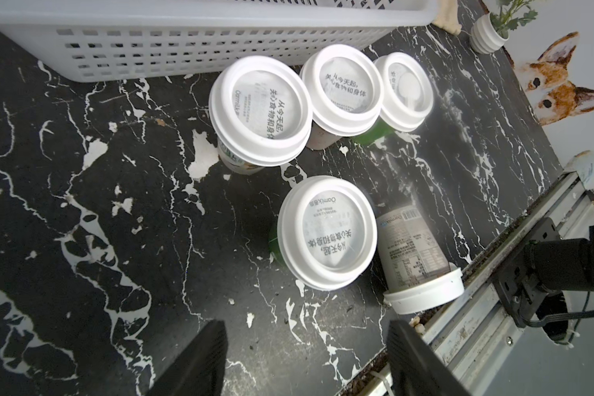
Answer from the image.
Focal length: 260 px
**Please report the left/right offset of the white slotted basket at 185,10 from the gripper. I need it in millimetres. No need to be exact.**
Left 63 millimeters.

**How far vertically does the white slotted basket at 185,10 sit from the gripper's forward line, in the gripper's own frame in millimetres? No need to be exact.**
Up 102 millimeters.

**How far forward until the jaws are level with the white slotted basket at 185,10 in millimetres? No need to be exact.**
About 95 millimeters.

